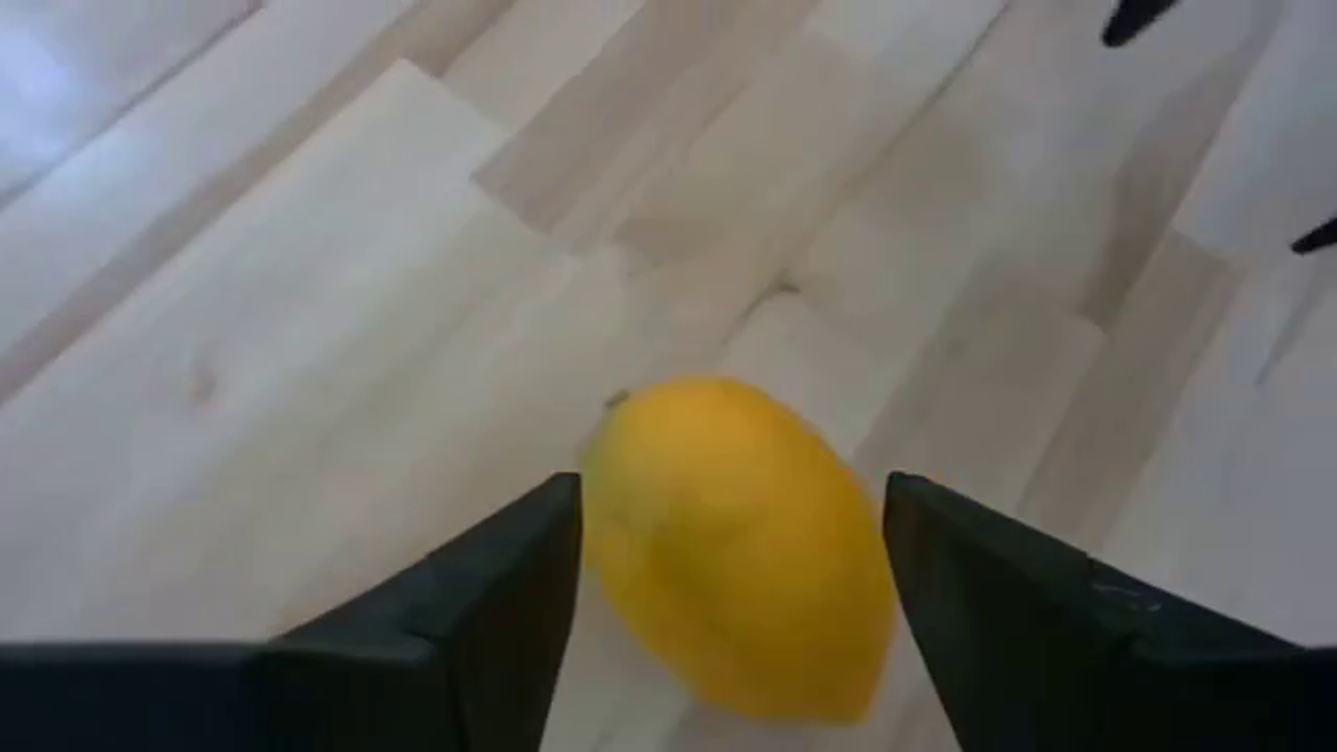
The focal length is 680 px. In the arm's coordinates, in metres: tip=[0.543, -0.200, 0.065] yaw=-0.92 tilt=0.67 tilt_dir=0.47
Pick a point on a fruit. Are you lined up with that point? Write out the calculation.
Fruit: pixel (732, 548)
Spot straight below the gripper: (725, 507)
Error right in the image ≈ 0.001 m
Error up in the image ≈ -0.007 m
Image right, in the arm's axes = (cos(yaw), sin(yaw)) = (cos(-0.92), sin(-0.92)) = (0.606, -0.796)
Image up, in the arm's axes = (-sin(yaw), cos(yaw)) = (0.796, 0.606)
Move = error right × image right + error up × image up = 0.001 × (0.606, -0.796) + (-0.007) × (0.796, 0.606) = (-0.005, -0.005) m
Goal = tip + move = (0.543, -0.200) + (-0.005, -0.005) = (0.538, -0.205) m
Length of the move = √((-0.005)² + (-0.005)²) = 0.007 m
Lined up (within 0.02 m)? 0.007 < 0.02, so yes
